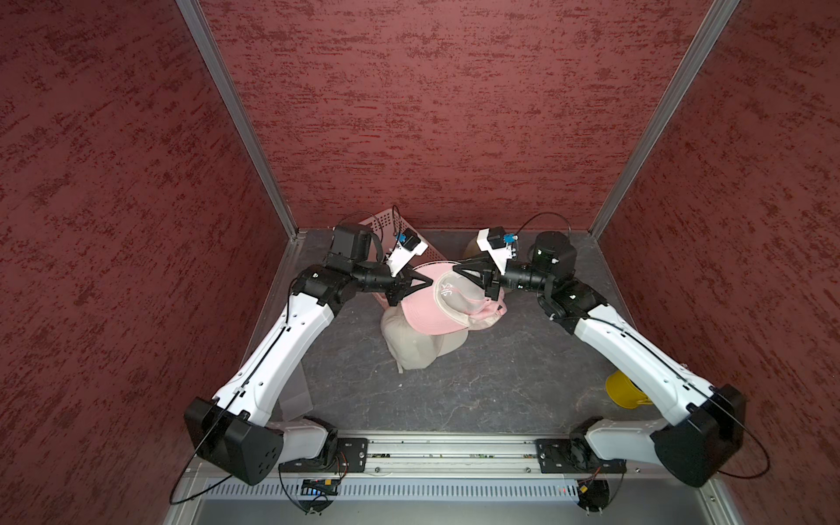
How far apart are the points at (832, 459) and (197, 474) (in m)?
1.239
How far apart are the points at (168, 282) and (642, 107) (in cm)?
128.4
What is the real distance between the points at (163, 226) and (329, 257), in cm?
40.1
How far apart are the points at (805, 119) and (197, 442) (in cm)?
110.8
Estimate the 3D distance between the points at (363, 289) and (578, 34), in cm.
78.6
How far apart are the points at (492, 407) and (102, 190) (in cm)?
92.6
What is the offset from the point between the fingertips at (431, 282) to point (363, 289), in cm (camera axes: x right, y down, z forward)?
-12.8, 0.6, -8.9
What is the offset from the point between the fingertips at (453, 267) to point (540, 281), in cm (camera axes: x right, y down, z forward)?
15.1, 2.5, -9.7
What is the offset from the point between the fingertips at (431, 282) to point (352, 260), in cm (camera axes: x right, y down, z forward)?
-13.5, -4.9, -14.2
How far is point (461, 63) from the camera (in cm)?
80.3
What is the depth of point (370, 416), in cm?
81.6
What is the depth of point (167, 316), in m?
0.675
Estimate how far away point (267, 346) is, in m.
0.444
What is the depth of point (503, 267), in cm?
60.5
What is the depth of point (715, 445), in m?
0.398
